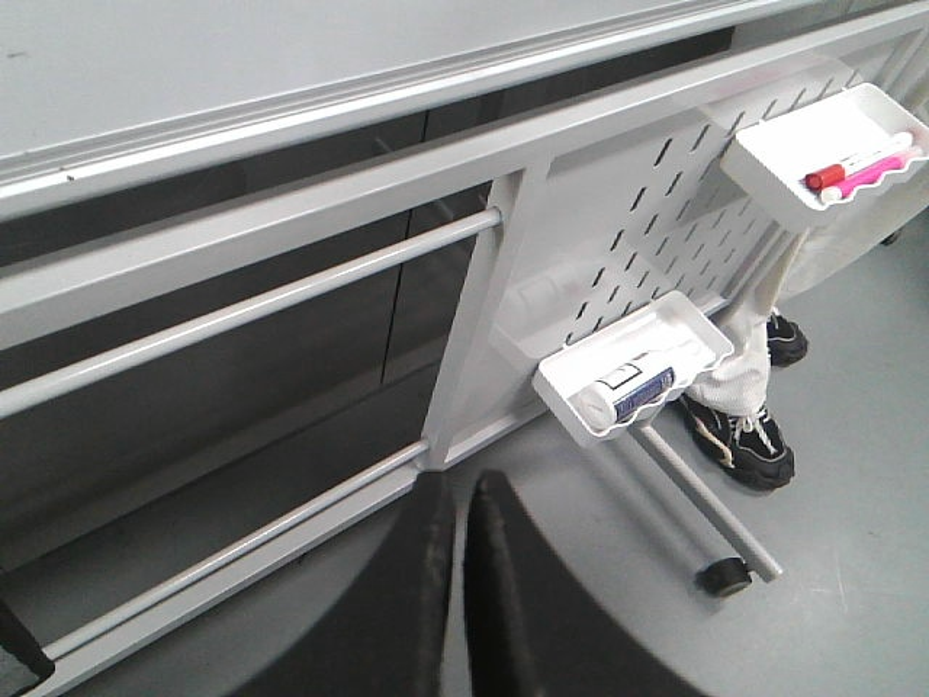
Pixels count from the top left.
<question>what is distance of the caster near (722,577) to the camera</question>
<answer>about 1047mm</answer>
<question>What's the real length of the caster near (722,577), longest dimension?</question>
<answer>about 77mm</answer>
